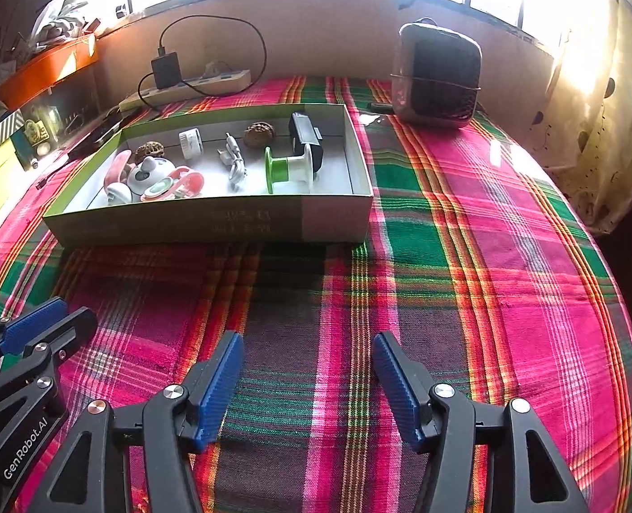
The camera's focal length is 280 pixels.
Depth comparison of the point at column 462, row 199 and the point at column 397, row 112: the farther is the point at column 397, row 112.
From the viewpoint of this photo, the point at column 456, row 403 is 6.6 centimetres away.
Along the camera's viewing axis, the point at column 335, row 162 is 22.2 centimetres out.
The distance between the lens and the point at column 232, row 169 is 20.5 centimetres.
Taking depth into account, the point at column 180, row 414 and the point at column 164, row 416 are 0.6 centimetres apart.
